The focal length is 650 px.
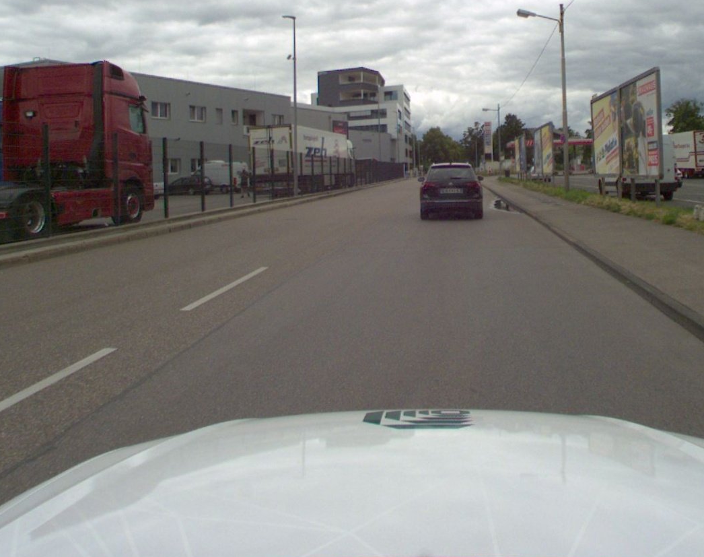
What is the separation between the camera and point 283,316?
7005 mm

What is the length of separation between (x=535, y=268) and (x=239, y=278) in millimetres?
4254

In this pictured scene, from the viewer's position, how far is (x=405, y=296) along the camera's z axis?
776 centimetres

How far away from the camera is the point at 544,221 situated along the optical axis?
631 inches

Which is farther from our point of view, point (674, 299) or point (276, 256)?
point (276, 256)

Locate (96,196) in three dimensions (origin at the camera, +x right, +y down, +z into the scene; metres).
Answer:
(-5.62, -1.85, 14.94)

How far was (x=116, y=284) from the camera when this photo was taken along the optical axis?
9.24 m

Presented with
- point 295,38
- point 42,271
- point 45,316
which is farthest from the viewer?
point 295,38

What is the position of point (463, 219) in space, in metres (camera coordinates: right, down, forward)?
(3.12, -1.60, 17.86)

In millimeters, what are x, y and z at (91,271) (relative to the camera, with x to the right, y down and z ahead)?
(-3881, -163, 10372)

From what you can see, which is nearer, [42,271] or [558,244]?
[42,271]

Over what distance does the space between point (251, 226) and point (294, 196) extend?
42.9 feet

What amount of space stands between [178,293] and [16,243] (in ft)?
19.2

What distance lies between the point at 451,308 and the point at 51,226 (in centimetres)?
918

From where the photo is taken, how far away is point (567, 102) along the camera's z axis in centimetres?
2726

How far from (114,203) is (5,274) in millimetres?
5622

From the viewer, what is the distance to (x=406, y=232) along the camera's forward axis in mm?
15055

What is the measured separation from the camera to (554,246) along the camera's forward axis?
11.7 metres

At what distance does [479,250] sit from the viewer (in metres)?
11.7

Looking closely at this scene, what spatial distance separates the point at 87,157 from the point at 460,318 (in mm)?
11247

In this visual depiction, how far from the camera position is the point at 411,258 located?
10.8 m

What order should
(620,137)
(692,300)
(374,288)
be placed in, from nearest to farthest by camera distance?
(692,300) < (374,288) < (620,137)

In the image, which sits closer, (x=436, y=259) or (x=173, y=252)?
(x=436, y=259)
